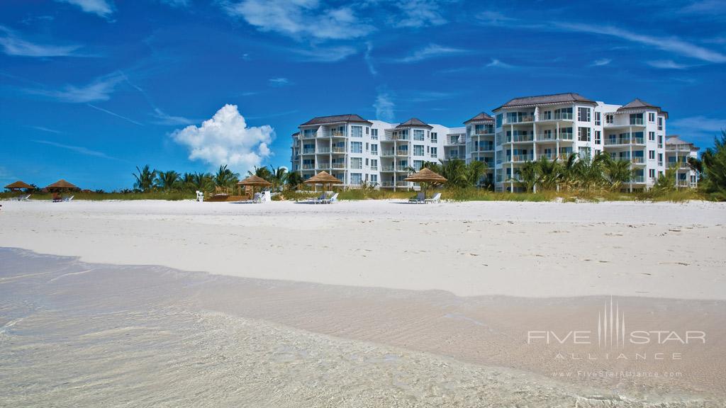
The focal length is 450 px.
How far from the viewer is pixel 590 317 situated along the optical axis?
3.90 m

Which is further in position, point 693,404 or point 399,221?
point 399,221

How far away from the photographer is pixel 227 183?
44406 mm

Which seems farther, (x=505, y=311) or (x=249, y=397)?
(x=505, y=311)

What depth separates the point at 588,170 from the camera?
1457 inches

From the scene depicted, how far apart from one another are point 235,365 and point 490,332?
196 cm

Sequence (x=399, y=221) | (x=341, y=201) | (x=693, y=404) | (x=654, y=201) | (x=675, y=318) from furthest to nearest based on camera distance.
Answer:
(x=341, y=201)
(x=654, y=201)
(x=399, y=221)
(x=675, y=318)
(x=693, y=404)

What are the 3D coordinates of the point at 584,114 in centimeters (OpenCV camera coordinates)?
(2673, -1082, 5416)

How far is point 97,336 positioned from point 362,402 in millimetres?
2412

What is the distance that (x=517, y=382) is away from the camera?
262 centimetres

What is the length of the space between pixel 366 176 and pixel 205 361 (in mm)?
67010

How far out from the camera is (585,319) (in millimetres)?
3842

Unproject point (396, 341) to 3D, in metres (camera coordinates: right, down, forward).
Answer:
(0.26, 1.05, 3.41)

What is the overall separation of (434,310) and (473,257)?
2873 millimetres

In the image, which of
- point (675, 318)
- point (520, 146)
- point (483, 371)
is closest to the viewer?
point (483, 371)

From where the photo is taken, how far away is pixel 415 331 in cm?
364

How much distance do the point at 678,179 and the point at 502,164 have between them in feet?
94.1

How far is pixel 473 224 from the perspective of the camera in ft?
39.5

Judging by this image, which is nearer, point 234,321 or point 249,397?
point 249,397

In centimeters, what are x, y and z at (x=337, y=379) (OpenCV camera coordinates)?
(-15, 106, 271)

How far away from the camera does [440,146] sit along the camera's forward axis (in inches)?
3012

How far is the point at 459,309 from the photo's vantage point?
426 centimetres

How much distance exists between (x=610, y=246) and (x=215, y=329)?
6.69 meters
